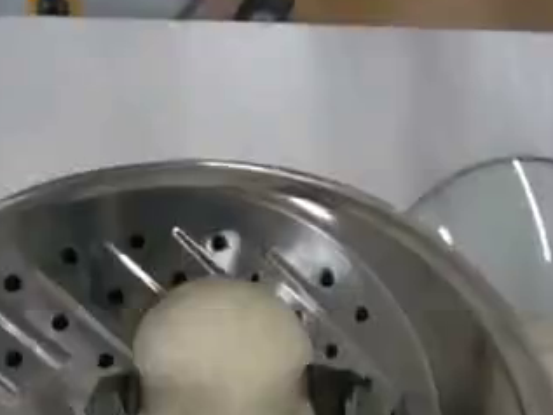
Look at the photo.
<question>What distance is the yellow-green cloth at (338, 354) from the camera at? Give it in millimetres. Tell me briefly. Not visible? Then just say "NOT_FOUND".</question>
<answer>NOT_FOUND</answer>
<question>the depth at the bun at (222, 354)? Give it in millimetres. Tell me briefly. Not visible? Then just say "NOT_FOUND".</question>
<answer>The z-distance from the camera to the bun at (222, 354) is 194mm.</answer>
